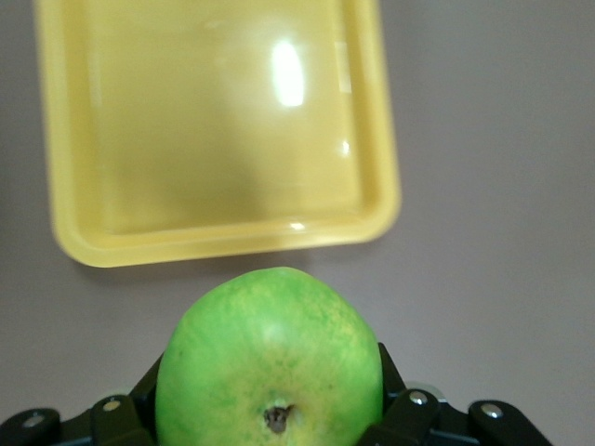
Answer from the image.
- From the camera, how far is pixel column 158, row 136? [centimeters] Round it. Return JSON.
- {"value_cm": 30}
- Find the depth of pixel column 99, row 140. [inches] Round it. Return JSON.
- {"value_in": 12}
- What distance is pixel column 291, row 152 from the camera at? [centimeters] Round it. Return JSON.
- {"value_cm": 31}
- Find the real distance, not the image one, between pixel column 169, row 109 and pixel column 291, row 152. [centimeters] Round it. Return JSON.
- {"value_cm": 11}
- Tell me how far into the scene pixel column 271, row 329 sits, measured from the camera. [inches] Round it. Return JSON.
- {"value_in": 4}
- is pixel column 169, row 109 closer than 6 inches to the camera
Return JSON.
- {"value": false}
